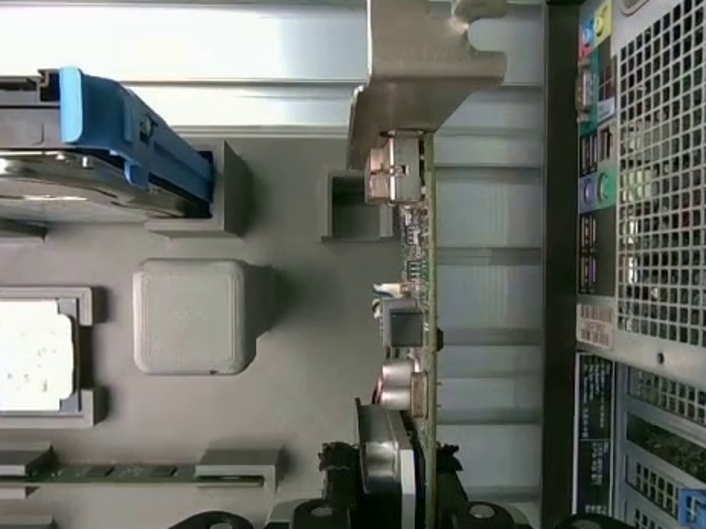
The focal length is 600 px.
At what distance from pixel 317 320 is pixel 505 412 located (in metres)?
0.10

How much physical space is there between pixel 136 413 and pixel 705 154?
0.26 meters

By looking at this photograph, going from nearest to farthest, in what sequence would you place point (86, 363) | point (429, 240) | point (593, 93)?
point (429, 240) → point (593, 93) → point (86, 363)

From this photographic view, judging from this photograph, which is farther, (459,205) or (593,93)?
(459,205)

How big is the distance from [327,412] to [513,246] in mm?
123

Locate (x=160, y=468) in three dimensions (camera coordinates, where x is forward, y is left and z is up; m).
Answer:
(0.278, 0.090, -0.096)

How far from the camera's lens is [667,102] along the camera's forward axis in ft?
0.67

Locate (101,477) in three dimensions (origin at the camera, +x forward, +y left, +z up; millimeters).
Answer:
(265, 113, -96)

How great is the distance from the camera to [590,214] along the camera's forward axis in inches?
10.42

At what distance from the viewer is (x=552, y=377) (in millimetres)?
279

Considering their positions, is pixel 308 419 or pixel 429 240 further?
pixel 308 419

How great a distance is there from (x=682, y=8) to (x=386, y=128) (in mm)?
129

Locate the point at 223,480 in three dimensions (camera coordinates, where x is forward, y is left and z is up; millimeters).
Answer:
(264, 58, -97)

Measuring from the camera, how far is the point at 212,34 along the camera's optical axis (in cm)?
29.5

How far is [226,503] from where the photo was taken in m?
0.29

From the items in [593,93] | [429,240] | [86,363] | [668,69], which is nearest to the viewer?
[429,240]

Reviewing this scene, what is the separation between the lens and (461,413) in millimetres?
296

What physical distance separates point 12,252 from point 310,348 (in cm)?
15.0

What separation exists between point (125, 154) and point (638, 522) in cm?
25.4

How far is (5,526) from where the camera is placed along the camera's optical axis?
28.1cm

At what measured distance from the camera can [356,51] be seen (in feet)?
0.97

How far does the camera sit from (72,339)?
0.27 meters

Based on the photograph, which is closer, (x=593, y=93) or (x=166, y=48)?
(x=593, y=93)
